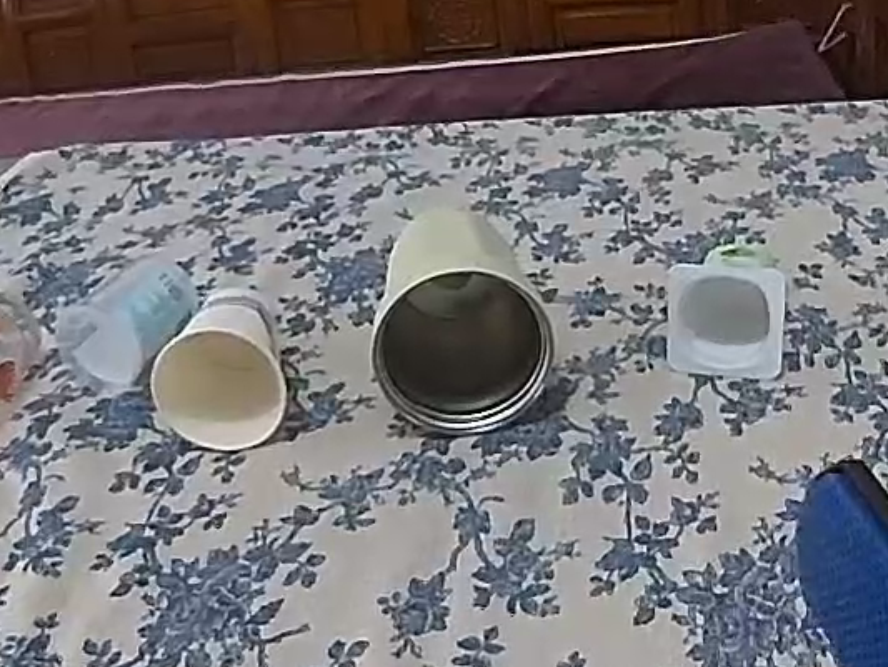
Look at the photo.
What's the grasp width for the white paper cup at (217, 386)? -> about 0.072 metres
